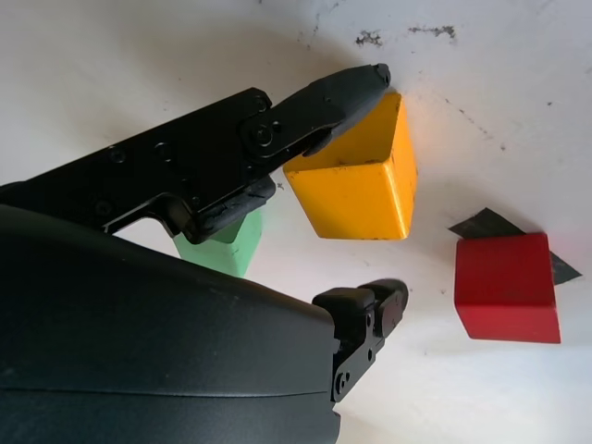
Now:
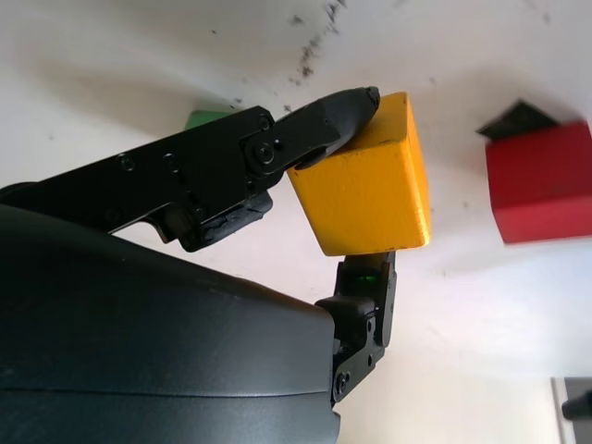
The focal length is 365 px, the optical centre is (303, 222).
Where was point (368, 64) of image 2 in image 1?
hidden
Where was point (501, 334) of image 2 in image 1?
[483, 423]
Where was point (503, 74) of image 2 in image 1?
[471, 186]
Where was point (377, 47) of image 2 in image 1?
hidden
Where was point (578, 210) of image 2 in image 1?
[533, 317]
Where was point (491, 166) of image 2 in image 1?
[460, 262]
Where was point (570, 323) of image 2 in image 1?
[553, 422]
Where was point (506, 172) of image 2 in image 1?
[472, 271]
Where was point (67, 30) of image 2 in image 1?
[103, 100]
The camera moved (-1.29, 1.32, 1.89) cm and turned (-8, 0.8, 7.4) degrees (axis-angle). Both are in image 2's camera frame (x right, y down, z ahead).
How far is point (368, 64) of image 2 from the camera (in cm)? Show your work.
In image 1: hidden, so can't triangulate
Depth: about 18.0 cm
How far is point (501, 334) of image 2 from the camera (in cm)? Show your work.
In image 1: (483, 423)
Lens distortion: small
Corrected for the turn = (483, 423) rotated by (8, -0.8, -7.4) degrees = (486, 338)
Shift in x = 486 - 501 = -15 px
Pixels from centre = 486 - 303 = 183 px
Depth = (focal length * move right - pixels from centre * move ahead) / shift = (365 * (-1.29) - 183 * 1.89) / (-15) = (-470.85 - 345.87) / (-15) = -816.72 / (-15) = 54.4 cm
